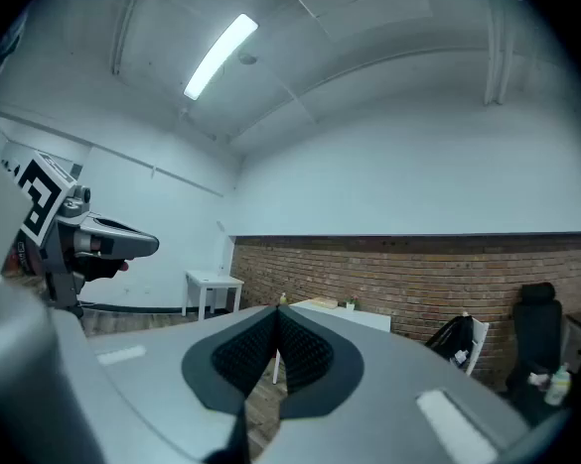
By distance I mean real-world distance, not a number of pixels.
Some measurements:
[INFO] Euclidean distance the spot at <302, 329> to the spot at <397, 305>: 144 centimetres
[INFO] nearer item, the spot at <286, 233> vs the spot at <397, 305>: the spot at <397, 305>
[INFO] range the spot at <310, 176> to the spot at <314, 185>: 15 centimetres
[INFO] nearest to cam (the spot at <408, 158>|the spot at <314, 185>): the spot at <408, 158>
